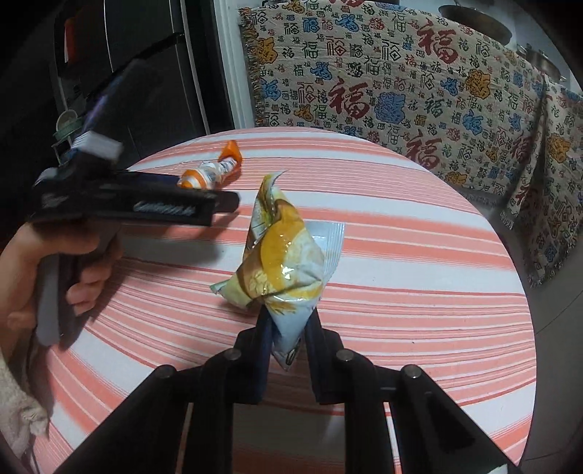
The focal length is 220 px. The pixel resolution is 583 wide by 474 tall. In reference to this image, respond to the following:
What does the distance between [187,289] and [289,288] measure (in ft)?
0.267

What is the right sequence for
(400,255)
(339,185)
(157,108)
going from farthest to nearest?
(157,108) → (339,185) → (400,255)

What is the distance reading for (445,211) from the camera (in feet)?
0.567

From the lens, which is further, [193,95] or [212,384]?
[193,95]

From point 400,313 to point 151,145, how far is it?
3.214ft

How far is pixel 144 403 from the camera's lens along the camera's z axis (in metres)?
0.048

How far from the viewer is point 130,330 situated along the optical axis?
0.114m

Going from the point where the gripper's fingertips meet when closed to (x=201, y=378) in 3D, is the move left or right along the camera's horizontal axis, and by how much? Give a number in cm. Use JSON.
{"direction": "left", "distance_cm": 3.0}

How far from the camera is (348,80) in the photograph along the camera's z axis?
0.438m

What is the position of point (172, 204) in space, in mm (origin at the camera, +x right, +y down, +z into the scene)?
(-60, -25, 105)

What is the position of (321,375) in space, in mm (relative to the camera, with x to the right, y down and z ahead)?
(12, 43, 70)

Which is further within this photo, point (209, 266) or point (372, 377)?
point (209, 266)

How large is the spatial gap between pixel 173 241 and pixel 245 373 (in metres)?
0.134

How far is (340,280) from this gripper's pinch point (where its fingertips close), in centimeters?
3.7

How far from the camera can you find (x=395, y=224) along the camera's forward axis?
0.537 feet

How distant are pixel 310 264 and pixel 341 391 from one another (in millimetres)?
52

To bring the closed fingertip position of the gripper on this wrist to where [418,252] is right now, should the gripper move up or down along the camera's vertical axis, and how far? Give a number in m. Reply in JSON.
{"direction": "up", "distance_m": 0.036}

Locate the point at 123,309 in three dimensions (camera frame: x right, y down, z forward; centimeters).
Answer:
(-11.6, 4.0, 12.5)

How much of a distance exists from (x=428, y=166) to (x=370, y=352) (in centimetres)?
65.7

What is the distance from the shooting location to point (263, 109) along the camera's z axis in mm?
566

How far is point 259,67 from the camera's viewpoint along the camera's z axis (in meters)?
0.464

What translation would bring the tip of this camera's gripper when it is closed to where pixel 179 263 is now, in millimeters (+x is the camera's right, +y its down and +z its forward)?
(-80, -28, 21)

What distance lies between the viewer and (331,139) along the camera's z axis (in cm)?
28.9

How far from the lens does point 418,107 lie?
1.388ft

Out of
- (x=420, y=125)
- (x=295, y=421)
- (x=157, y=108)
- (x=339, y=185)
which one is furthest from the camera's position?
(x=157, y=108)

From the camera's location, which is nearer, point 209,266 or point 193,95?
point 209,266

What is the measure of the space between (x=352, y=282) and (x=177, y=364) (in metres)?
0.113
